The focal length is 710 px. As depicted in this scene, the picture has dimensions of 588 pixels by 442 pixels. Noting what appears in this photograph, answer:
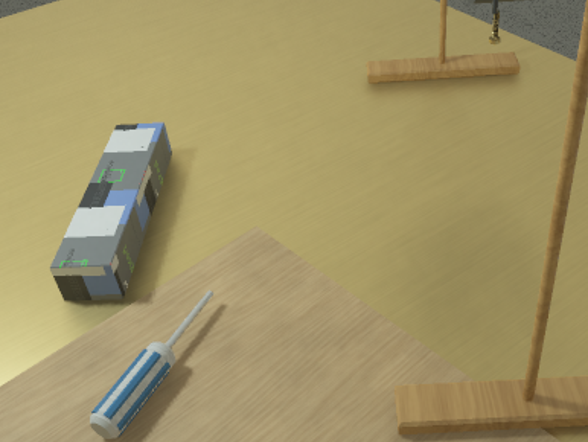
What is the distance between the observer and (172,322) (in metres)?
0.523

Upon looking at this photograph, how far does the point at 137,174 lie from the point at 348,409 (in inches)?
10.89

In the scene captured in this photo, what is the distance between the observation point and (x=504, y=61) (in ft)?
2.416

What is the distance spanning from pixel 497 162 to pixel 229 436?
1.119 ft

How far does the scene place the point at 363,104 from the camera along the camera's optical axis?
28.49 inches

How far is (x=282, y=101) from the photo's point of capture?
2.441ft

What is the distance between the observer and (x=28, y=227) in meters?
0.626

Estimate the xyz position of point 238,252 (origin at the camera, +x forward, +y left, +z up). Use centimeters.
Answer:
(57.3, 4.4, -2.5)

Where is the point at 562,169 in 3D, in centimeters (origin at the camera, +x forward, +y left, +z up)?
(31.3, -12.1, 2.3)

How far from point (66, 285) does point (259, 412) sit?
0.184 meters

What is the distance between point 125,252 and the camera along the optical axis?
555 millimetres

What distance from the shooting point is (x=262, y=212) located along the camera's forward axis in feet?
1.995

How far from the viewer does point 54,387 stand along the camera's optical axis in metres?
0.490

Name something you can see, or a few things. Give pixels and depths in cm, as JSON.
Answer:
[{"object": "screwdriver", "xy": [139, 383], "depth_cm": 45.9}, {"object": "box", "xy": [113, 215], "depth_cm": 56.7}]
